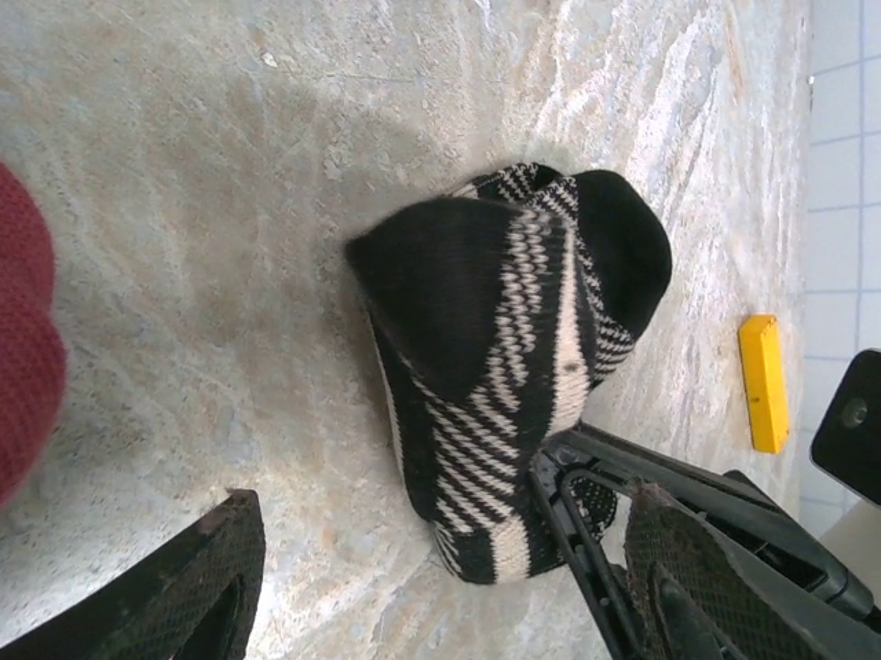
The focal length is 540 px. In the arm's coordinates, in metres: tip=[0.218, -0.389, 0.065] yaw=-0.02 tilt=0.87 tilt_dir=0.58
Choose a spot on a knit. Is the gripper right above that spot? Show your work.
Knit: at (512, 288)
Going straight down, the gripper lands at: (287, 458)
Offset right in the image ~ 0.030 m
Offset up in the image ~ 0.042 m
Image right, in the arm's axes = (cos(yaw), sin(yaw)) = (cos(-0.02), sin(-0.02)) = (1.000, -0.020)
Image up, in the arm's axes = (-sin(yaw), cos(yaw)) = (0.020, 1.000)
Move = offset right * image right + offset up * image up = 0.030 * (1.000, -0.020) + 0.042 * (0.020, 1.000) = (0.031, 0.041) m
New position = tip + move = (0.218, -0.389) + (0.031, 0.041) = (0.249, -0.348) m
Length of the move = sqrt(0.031**2 + 0.041**2) = 0.051 m
Lined up (within 0.02 m)? 0.051 >= 0.02, so no
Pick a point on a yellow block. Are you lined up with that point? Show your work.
Yellow block: at (760, 337)
Going straight down, the gripper lands at: (287, 458)
Offset right in the image ~ 0.319 m
Offset up in the image ~ 0.020 m
Image right, in the arm's axes = (cos(yaw), sin(yaw)) = (cos(-0.02), sin(-0.02)) = (1.000, -0.020)
Image up, in the arm's axes = (-sin(yaw), cos(yaw)) = (0.020, 1.000)
Move = offset right * image right + offset up * image up = 0.319 * (1.000, -0.020) + 0.020 * (0.020, 1.000) = (0.319, 0.014) m
New position = tip + move = (0.218, -0.389) + (0.319, 0.014) = (0.537, -0.375) m
Length of the move = sqrt(0.319**2 + 0.014**2) = 0.319 m
Lined up (within 0.02 m)? 0.319 >= 0.02, so no
